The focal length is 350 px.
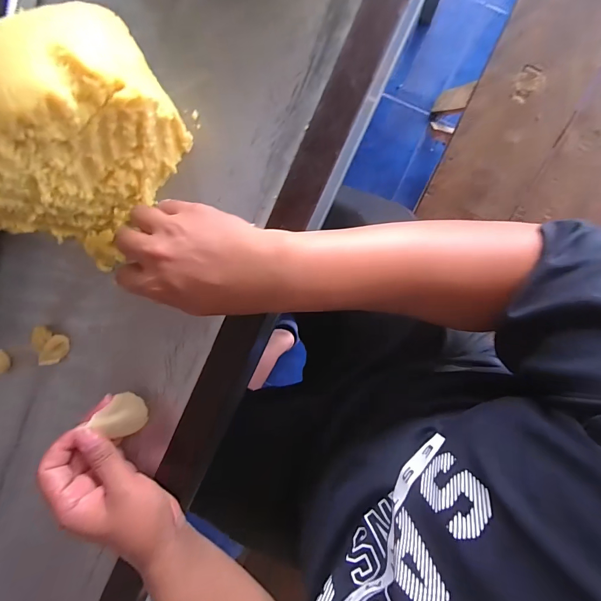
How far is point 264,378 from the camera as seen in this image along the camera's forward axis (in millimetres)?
927

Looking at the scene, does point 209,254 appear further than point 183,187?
No

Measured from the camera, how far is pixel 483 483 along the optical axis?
209 millimetres

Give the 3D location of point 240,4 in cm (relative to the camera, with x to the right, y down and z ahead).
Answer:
(-5.4, -26.4, 31.5)

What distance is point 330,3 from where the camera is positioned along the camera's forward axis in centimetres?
30.4

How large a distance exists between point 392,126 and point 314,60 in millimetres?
792

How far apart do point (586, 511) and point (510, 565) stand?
0.045 meters

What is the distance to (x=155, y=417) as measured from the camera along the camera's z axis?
0.364 m

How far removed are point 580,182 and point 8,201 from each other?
2.264 ft

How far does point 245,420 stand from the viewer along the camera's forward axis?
0.578 metres

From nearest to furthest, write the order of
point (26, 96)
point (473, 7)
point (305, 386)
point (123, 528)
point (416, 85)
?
1. point (26, 96)
2. point (123, 528)
3. point (305, 386)
4. point (473, 7)
5. point (416, 85)

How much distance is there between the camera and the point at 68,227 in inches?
13.23

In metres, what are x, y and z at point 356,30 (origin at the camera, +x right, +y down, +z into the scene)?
(0.048, -0.230, 0.302)

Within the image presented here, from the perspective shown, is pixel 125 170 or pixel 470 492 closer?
pixel 470 492

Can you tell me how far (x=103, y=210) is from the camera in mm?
331

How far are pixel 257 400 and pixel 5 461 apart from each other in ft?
1.059

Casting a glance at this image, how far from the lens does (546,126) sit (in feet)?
1.703

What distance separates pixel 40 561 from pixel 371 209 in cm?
60.6

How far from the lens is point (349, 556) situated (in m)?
0.292

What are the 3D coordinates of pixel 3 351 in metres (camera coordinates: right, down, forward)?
(-0.308, 0.053, 0.365)

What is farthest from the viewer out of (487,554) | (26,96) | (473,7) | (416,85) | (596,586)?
(416,85)

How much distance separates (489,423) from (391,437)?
0.416ft

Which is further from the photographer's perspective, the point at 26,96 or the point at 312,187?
the point at 312,187
